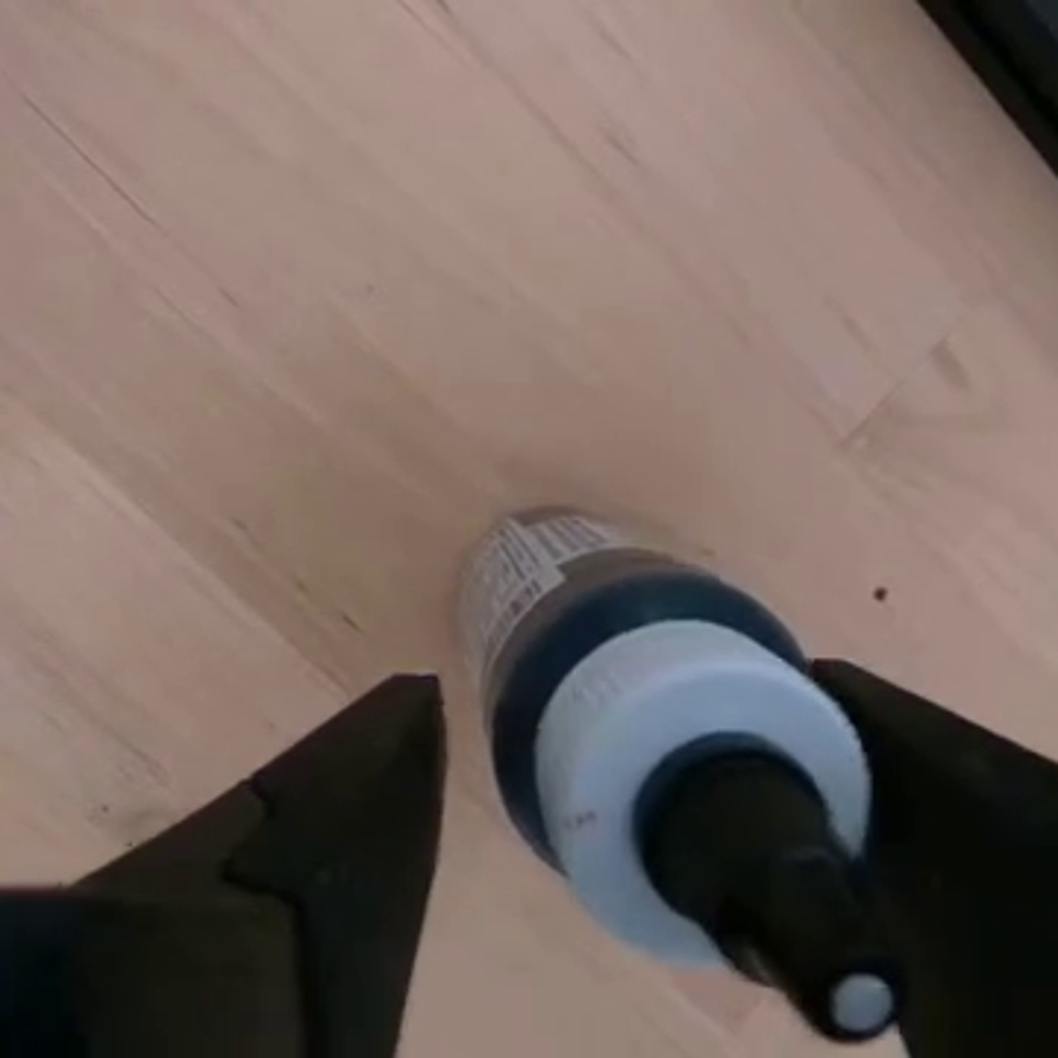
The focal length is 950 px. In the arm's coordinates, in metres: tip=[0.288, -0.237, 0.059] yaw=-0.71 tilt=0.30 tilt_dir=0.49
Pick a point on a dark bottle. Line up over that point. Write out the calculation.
Dark bottle: pixel (639, 692)
Where the gripper would land: (628, 694)
Offset right in the picture ≈ -0.006 m
Offset up in the picture ≈ 0.008 m
Picture right, in the arm's axes = (cos(yaw), sin(yaw)) = (cos(-0.71), sin(-0.71)) = (0.758, -0.652)
Picture up, in the arm's axes = (-sin(yaw), cos(yaw)) = (0.652, 0.758)
Move = offset right * picture right + offset up * picture up = -0.006 * (0.758, -0.652) + 0.008 * (0.652, 0.758) = (0.001, 0.010) m
Goal = tip + move = (0.288, -0.237) + (0.001, 0.010) = (0.289, -0.227) m
Distance to move = sqrt(0.001^2 + 0.010^2) = 0.010 m
Lined up to begin with (within 0.02 m)? 0.010 < 0.02, so yes
